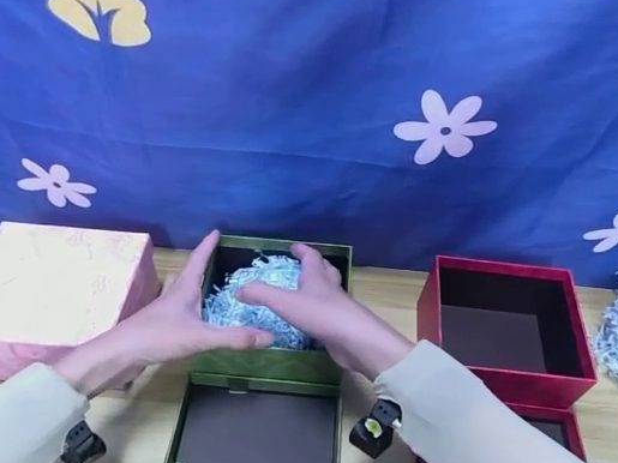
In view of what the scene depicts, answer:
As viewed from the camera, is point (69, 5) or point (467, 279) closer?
point (69, 5)

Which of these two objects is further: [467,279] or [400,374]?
[467,279]

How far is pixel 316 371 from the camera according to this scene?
1.761 feet

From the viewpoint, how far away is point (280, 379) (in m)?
0.548

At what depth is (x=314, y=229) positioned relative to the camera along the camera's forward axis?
0.630 meters

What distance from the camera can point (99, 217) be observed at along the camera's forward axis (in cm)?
63.9

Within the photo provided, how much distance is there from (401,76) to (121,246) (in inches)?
12.43

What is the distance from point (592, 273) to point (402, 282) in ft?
0.763

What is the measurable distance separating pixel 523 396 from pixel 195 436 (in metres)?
0.318

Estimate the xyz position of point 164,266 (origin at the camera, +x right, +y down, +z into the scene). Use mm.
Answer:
(-167, 45, 660)

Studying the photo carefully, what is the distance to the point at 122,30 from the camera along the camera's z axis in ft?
1.428

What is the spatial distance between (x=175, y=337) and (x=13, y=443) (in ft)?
0.436

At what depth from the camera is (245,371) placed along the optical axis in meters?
0.534

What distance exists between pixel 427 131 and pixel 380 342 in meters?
0.215

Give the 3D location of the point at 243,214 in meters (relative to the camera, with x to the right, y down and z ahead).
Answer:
(-0.071, -0.020, 0.617)

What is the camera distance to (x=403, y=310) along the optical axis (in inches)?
26.37

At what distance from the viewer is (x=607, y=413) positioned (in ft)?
1.940

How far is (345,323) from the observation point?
42.4 cm

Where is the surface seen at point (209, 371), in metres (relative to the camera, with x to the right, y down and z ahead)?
(-0.094, 0.148, 0.533)

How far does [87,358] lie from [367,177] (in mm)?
308
